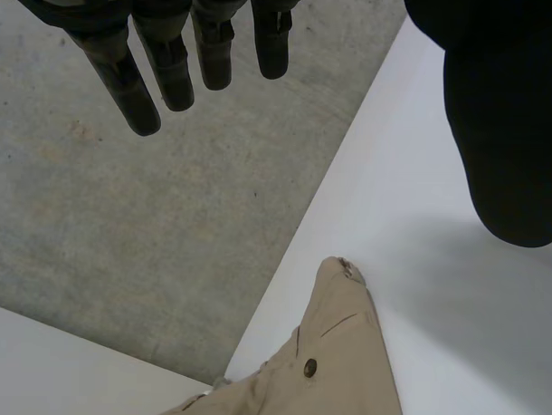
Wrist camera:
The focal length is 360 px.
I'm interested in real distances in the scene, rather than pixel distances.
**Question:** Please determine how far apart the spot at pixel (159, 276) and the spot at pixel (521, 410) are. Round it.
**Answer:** In the real scene, the spot at pixel (159, 276) and the spot at pixel (521, 410) are separated by 23 inches, point to point.

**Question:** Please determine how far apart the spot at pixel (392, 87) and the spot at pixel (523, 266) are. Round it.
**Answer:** In the real scene, the spot at pixel (392, 87) and the spot at pixel (523, 266) are separated by 16 inches, point to point.

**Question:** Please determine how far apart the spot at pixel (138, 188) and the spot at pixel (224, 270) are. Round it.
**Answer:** In the real scene, the spot at pixel (138, 188) and the spot at pixel (224, 270) are separated by 8 inches, point to point.

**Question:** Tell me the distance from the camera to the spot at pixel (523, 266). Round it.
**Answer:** The image puts the spot at pixel (523, 266) at a depth of 8 inches.

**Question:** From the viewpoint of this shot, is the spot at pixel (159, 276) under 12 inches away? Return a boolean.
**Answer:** false

